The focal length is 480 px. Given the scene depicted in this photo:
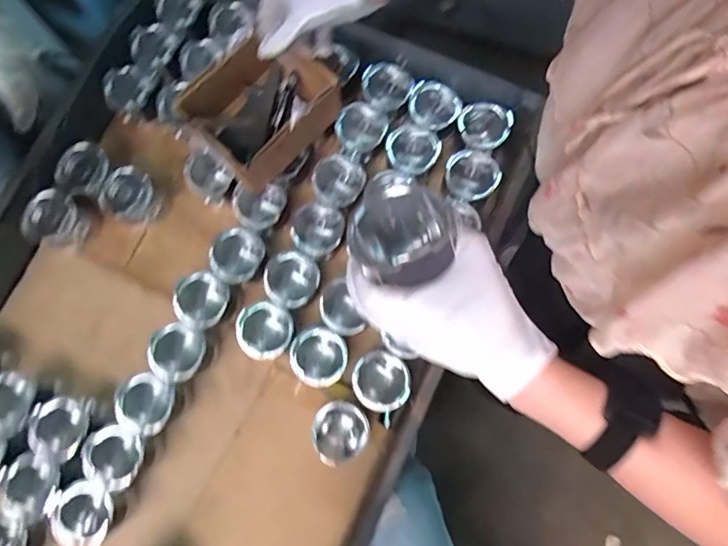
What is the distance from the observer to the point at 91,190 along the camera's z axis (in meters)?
0.766

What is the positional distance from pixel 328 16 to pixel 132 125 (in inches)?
17.68

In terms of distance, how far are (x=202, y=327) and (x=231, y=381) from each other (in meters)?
0.107

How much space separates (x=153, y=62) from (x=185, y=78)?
5.6cm

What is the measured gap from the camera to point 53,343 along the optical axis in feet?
2.535

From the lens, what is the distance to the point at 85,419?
711mm

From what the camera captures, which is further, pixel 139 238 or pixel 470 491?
pixel 470 491

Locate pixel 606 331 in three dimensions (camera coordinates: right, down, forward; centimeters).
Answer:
(11.3, 2.7, 22.6)

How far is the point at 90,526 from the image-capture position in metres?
0.689

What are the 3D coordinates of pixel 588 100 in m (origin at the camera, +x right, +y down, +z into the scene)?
(0.127, -0.098, 0.275)

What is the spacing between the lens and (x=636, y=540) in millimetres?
1269

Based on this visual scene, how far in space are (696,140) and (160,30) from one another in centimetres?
83.5

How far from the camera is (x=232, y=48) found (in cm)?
67.1

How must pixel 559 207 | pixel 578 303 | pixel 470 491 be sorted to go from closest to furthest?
pixel 559 207
pixel 578 303
pixel 470 491

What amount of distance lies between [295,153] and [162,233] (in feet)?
0.863

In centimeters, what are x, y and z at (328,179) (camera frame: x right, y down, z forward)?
(-5.9, -15.7, 81.3)

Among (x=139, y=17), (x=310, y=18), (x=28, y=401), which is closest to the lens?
(x=310, y=18)

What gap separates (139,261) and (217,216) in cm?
15.1

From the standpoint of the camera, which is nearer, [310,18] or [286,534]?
[310,18]

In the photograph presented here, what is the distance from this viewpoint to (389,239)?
414 millimetres

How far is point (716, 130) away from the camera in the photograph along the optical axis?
0.658 ft

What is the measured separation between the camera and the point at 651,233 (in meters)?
0.225

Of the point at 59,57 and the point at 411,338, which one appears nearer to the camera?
the point at 411,338
